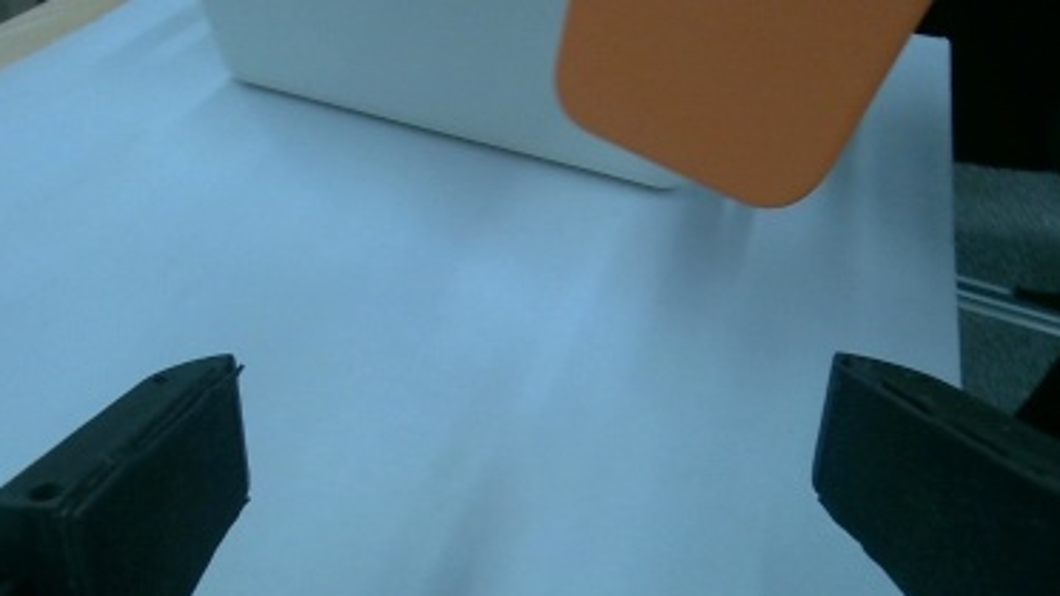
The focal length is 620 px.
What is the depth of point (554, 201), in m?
0.285
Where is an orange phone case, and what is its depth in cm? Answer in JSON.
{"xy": [728, 86], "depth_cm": 14.2}
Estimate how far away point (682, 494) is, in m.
0.196
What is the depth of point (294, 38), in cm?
30.3
